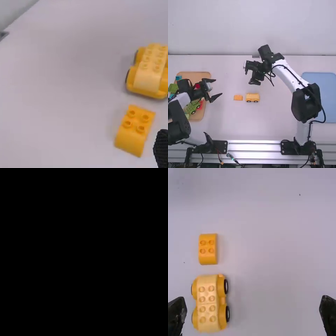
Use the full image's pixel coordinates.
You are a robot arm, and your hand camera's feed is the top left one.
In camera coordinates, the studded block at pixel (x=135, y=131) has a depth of 22 cm.
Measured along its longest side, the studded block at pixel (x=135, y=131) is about 6 cm.
